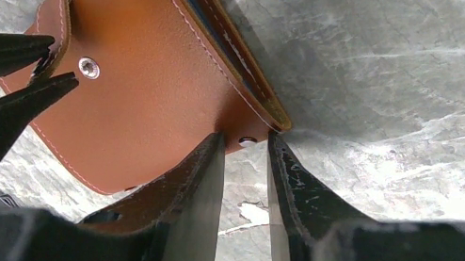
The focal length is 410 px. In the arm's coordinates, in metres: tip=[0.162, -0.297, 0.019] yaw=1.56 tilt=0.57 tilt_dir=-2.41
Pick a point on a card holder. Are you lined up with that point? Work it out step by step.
Card holder: at (151, 45)
Where the gripper would land: (245, 142)
Offset right in the picture ≈ -0.033 m
Offset up in the picture ≈ 0.036 m
Picture right, in the arm's axes = (cos(yaw), sin(yaw)) = (cos(1.56), sin(1.56)) = (0.011, 1.000)
Picture up, in the arm's axes = (-sin(yaw), cos(yaw)) = (-1.000, 0.011)
Move = offset right × picture right + offset up × picture up = -0.033 × (0.011, 1.000) + 0.036 × (-1.000, 0.011) = (-0.036, -0.033) m
New position = tip + move = (0.162, -0.297) + (-0.036, -0.033) = (0.126, -0.330) m
Length of the move = √((-0.036)² + (-0.033)²) = 0.049 m
Lined up (within 0.02 m)? 0.049 ≥ 0.02, so no
